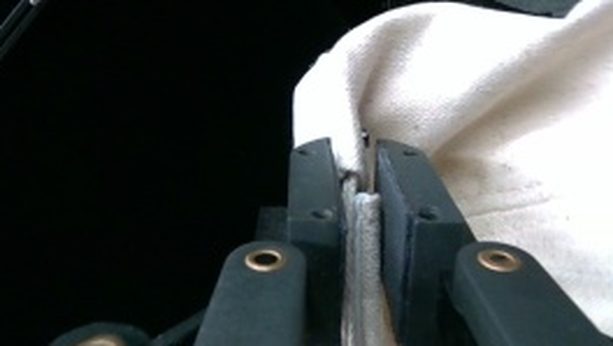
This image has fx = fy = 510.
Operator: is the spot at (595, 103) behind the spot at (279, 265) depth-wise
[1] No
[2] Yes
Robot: 2
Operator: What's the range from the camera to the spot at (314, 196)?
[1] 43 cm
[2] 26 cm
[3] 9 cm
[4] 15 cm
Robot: 3
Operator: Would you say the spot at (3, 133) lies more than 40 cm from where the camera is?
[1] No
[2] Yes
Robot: 2
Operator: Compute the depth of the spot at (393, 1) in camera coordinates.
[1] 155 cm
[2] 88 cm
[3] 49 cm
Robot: 1
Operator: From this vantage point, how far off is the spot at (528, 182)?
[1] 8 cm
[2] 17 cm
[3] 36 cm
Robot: 2
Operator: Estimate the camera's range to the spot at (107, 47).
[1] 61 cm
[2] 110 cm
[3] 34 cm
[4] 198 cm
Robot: 2
